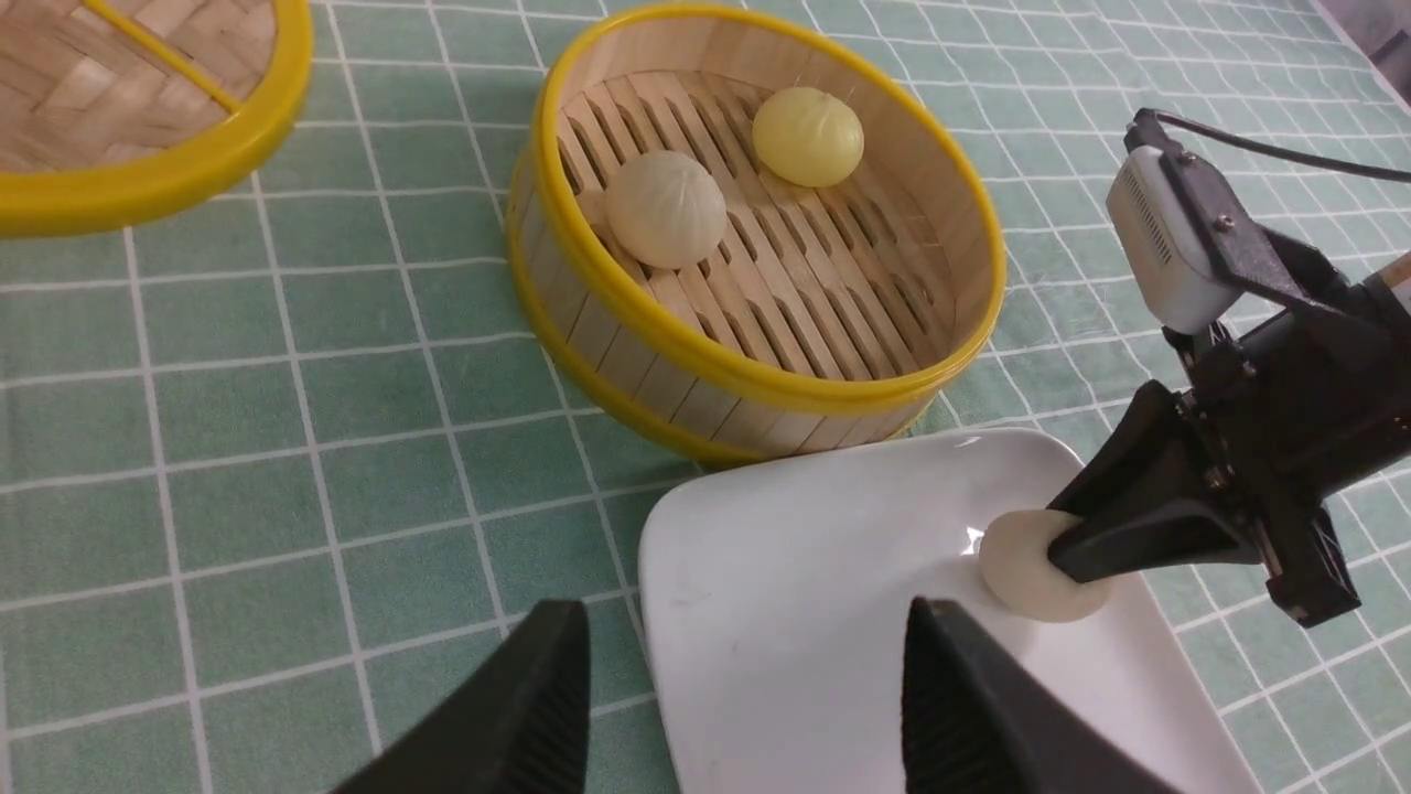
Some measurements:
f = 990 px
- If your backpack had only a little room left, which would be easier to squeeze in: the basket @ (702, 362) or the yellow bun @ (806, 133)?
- the yellow bun
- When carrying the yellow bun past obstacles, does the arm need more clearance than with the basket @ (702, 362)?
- no
